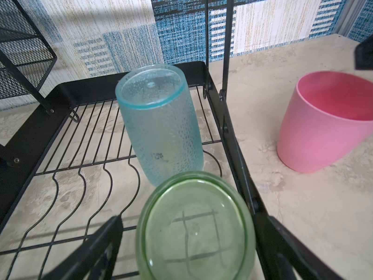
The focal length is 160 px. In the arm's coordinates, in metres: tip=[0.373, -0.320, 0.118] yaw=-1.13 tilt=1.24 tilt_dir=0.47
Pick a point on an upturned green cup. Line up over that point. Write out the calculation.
Upturned green cup: at (195, 244)
Spot straight below the gripper: (190, 226)
Offset right in the picture ≈ 0.004 m
Offset up in the picture ≈ -0.011 m
Picture right, in the arm's axes = (cos(yaw), sin(yaw)) = (cos(-1.13), sin(-1.13)) = (0.427, -0.904)
Picture up, in the arm's axes = (-sin(yaw), cos(yaw)) = (0.904, 0.427)
Move = offset right × picture right + offset up × picture up = 0.004 × (0.427, -0.904) + (-0.011) × (0.904, 0.427) = (-0.008, -0.008) m
New position = tip + move = (0.373, -0.320) + (-0.008, -0.008) = (0.365, -0.328) m
Distance to move = √((-0.008)² + (-0.008)²) = 0.011 m
Already lined up (within 0.02 m)? 0.011 < 0.02, so yes
